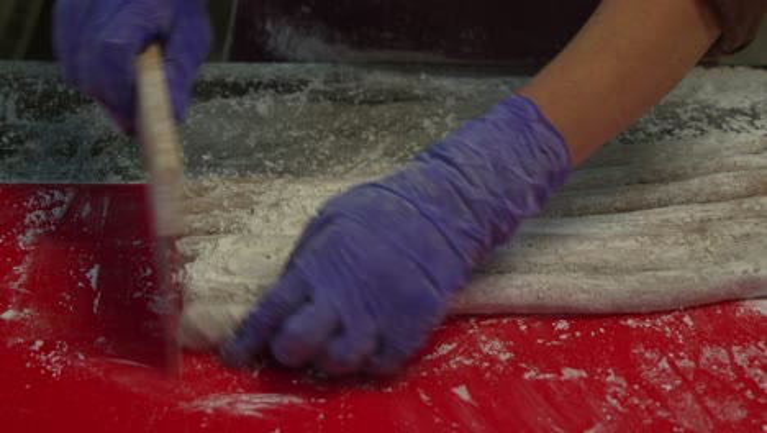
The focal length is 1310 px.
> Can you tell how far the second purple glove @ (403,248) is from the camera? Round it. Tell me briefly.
The second purple glove @ (403,248) has a depth from the camera of 65 cm.
